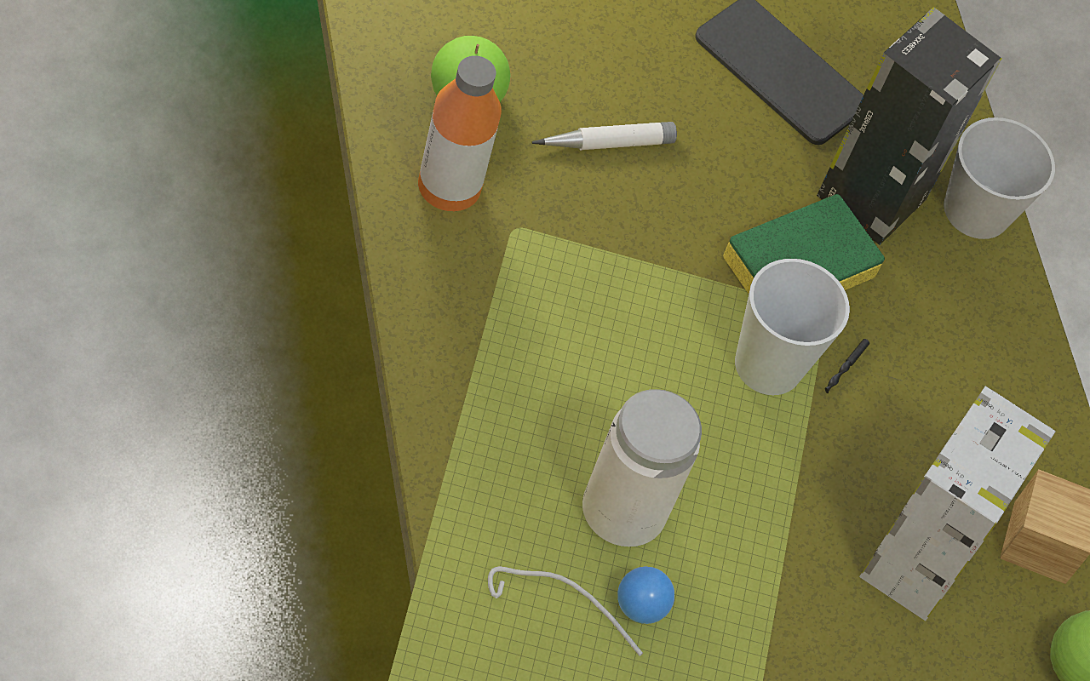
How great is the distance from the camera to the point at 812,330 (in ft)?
6.242

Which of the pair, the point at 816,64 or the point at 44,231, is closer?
the point at 816,64

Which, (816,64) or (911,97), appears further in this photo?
(816,64)

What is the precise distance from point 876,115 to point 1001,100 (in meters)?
1.127

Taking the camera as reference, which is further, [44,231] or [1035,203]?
[1035,203]

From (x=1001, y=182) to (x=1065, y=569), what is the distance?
14.73 inches

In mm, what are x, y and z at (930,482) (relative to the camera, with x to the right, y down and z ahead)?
(277, 102, 1699)

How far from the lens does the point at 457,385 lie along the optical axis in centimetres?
186.6

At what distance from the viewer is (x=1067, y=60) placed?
3044 millimetres

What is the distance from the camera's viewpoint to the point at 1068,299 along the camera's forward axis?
284.1cm

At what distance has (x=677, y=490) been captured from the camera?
1.752 meters

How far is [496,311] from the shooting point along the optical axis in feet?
6.259

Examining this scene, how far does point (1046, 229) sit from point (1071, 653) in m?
1.193

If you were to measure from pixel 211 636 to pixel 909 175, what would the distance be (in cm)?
92.0

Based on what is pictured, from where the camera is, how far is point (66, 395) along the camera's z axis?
2.540 meters

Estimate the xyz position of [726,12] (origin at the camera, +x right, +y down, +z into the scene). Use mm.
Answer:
(162, -293, 2107)

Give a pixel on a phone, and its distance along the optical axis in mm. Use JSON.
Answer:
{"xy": [781, 70], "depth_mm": 2083}

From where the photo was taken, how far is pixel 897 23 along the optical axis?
2147 mm
